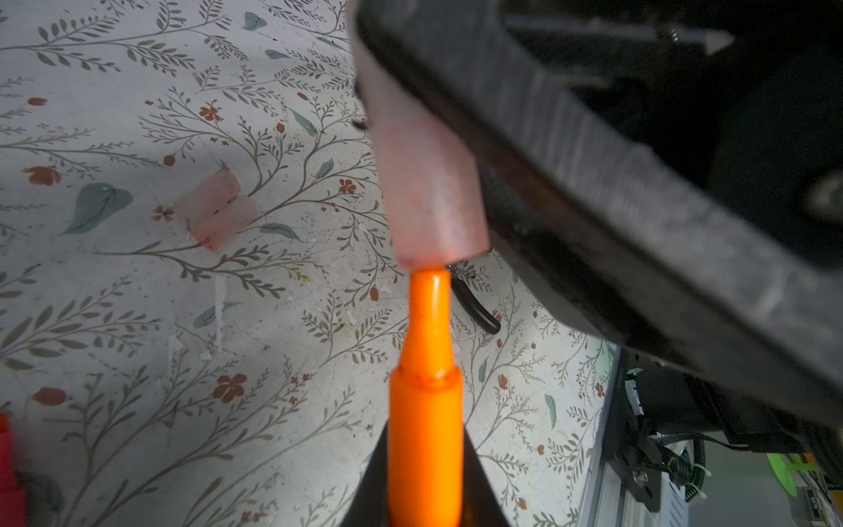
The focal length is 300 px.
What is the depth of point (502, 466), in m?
0.218
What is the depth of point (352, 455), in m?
0.169
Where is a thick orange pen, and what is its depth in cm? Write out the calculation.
Position in the image: (426, 381)
Edges: (390, 397), (462, 397)
Size in the image = 462 - 390 = 72 px
Actual size ~ 1.4 cm
Distance = focal length * actual size / size in the image = 300 * 1.4 / 72 = 5.8 cm
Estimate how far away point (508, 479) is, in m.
0.215
